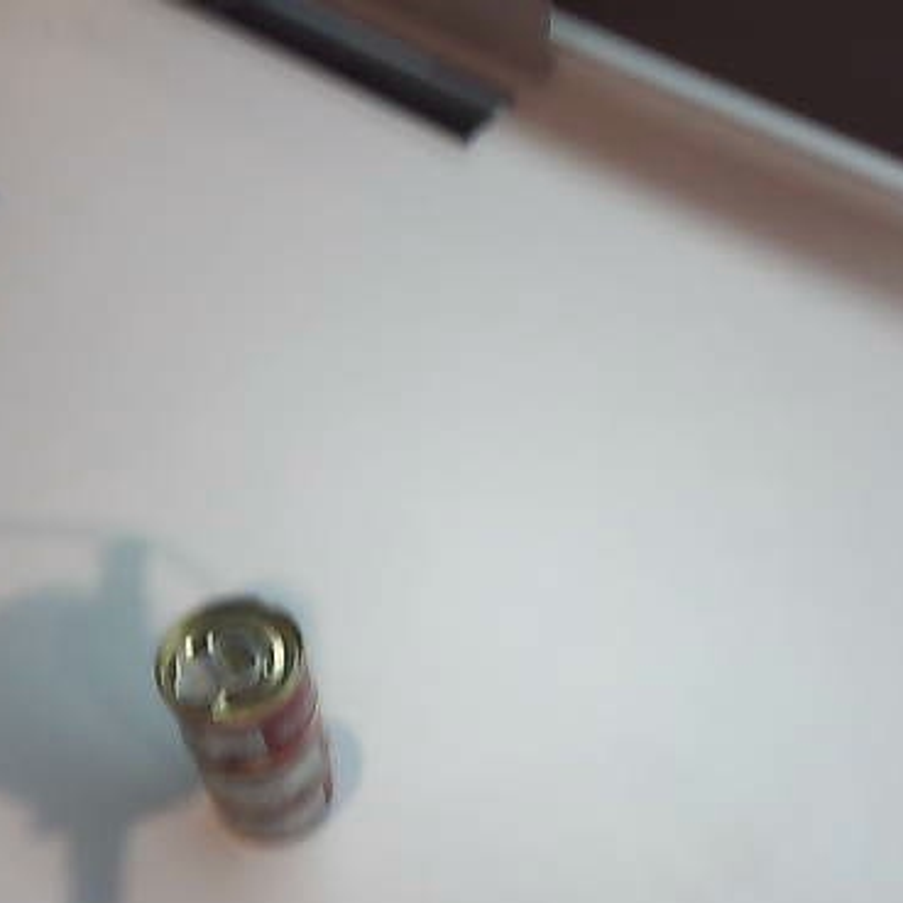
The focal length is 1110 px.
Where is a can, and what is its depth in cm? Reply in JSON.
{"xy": [231, 674], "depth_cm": 40.9}
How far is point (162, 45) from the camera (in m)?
0.820
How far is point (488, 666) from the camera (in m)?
0.539
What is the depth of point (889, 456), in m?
0.626
